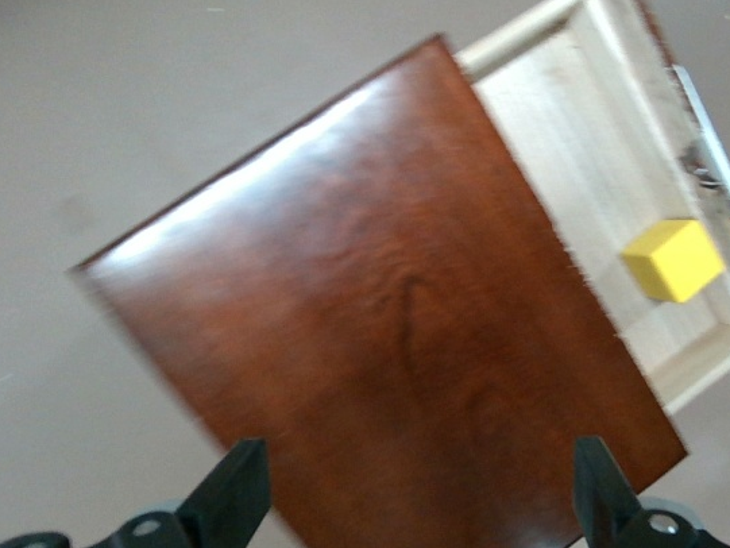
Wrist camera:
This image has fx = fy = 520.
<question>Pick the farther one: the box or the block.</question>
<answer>block</answer>
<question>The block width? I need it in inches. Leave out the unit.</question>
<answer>2.6</answer>
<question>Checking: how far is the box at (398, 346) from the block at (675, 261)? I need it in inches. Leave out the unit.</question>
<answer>9.2</answer>
